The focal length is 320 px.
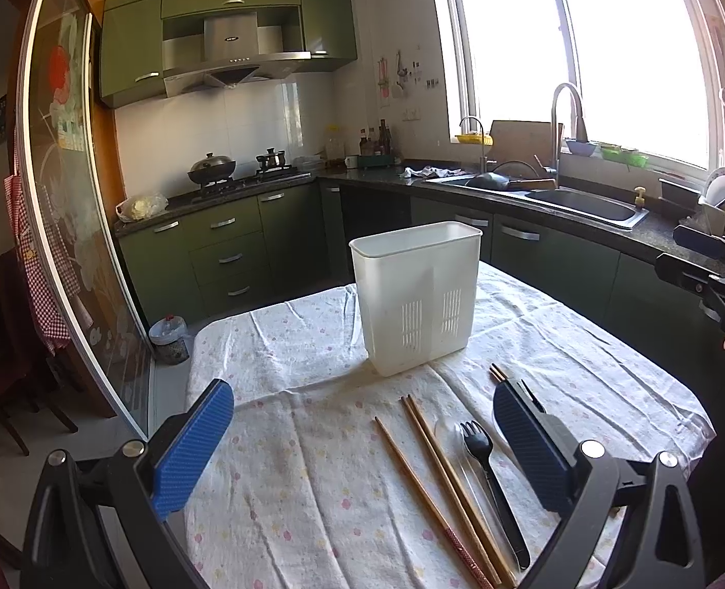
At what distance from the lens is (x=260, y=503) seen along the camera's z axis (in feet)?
0.745

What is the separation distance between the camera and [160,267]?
154.0cm

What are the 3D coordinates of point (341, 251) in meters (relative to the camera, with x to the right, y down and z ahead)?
(-0.127, -0.263, 1.918)

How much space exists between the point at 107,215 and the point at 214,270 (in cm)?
75.2

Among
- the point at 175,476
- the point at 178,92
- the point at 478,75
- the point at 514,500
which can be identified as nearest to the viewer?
the point at 175,476

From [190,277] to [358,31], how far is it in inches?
80.37

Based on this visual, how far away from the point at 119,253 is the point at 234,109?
128.3cm

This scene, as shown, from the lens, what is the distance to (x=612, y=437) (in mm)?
228

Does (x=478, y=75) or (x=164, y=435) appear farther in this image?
(x=478, y=75)

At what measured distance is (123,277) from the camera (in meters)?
1.366

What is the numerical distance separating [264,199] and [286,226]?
0.739 feet

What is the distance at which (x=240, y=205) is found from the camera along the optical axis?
1675 millimetres

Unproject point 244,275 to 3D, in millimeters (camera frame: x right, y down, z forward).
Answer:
(-731, -118, 1859)

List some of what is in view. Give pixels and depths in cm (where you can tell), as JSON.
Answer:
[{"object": "black fork", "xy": [494, 493], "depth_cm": 21.5}, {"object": "floral tablecloth", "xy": [315, 498], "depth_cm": 23.3}, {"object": "white utensil holder", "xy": [417, 298], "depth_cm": 33.3}, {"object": "clear spoon", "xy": [443, 431]}]

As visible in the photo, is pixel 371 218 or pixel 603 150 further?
pixel 371 218

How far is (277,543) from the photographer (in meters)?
0.192

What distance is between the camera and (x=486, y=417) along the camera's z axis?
293 mm

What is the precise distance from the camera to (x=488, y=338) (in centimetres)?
41.5
